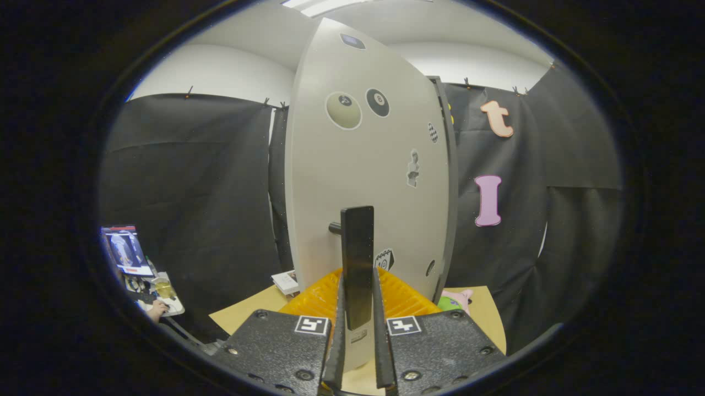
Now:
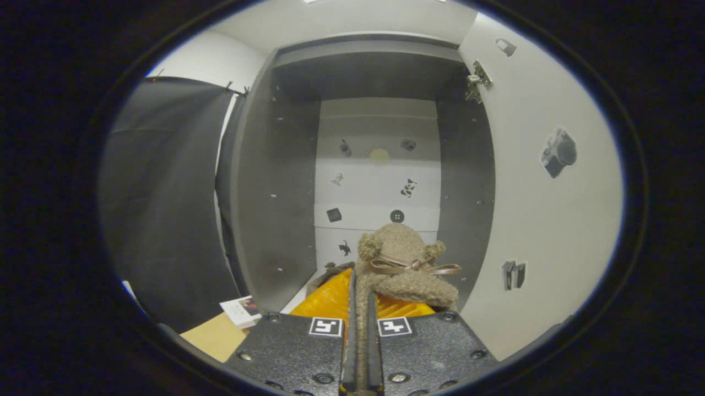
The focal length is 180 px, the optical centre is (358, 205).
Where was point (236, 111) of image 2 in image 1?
[277, 123]
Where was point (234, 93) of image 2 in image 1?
[273, 108]
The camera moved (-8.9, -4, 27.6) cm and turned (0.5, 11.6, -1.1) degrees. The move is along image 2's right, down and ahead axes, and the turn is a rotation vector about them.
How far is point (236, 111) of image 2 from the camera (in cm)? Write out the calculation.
Match in image 1: (277, 123)
Lens distortion: too large to triangulate
Depth ≈ 77.0 cm
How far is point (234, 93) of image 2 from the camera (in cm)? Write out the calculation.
Match in image 1: (273, 108)
Lens distortion: too large to triangulate
Depth ≈ 74.8 cm
